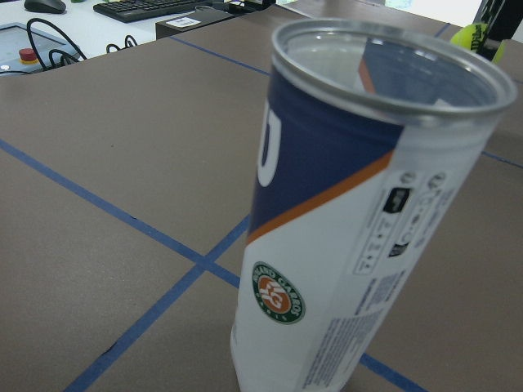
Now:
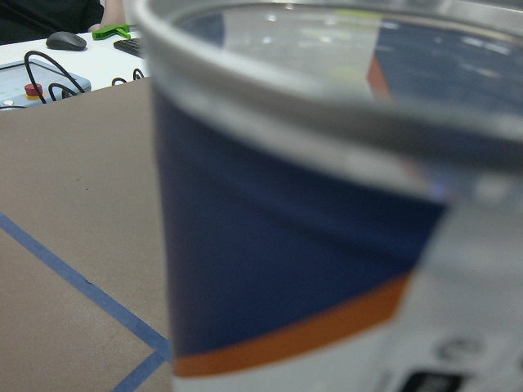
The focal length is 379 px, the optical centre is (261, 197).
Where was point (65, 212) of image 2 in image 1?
[99, 164]
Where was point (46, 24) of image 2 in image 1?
out of view
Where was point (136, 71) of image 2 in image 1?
[127, 37]
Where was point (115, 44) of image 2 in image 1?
[95, 7]
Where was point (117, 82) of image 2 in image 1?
[111, 49]
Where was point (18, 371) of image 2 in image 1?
[95, 280]
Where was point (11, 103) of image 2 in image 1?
[7, 67]
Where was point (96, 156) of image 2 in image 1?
[113, 117]
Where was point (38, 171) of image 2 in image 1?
[65, 130]
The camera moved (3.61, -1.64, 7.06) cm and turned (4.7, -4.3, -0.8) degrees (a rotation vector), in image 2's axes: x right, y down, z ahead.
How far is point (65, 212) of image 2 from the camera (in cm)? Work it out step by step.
In image 1: (99, 164)
Lens distortion: small
Corrected for the turn = (99, 164) rotated by (-4.7, 4.3, 0.8) degrees = (132, 194)
Disparity in x = 132 - 65 = 67 px
Pixels from centre = 132 - 261 = -129 px
Depth = (focal length * move right - pixels from centre * move ahead) / disparity = (379 * 3.61 - (-129) * 7.06) / 67 = (1368.19 - (-910.74)) / 67 = 2278.93 / 67 = 34.0 cm
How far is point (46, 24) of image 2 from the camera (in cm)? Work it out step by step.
In image 1: out of view, so can't triangulate
Estimated depth: about 125.4 cm
